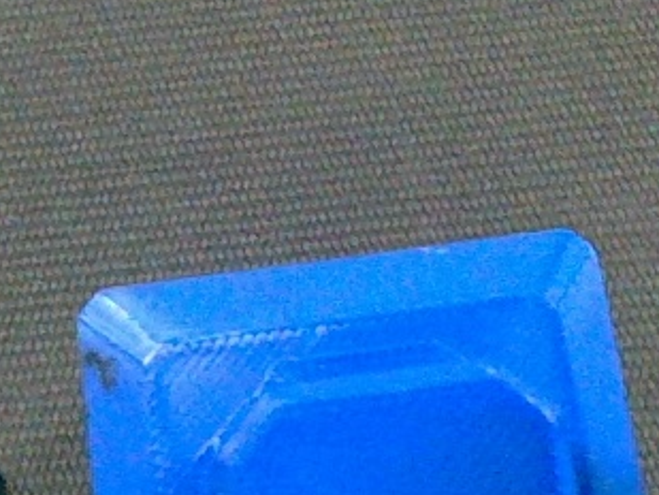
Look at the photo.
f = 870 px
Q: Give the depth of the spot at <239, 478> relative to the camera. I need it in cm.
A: 7 cm.
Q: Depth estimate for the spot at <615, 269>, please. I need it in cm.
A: 14 cm.
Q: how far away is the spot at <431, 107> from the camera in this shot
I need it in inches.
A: 6 in.
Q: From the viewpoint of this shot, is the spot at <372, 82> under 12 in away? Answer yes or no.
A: Yes.
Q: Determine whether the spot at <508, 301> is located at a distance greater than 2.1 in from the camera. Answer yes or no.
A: Yes.
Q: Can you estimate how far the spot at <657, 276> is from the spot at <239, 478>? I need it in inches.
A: 4 in.
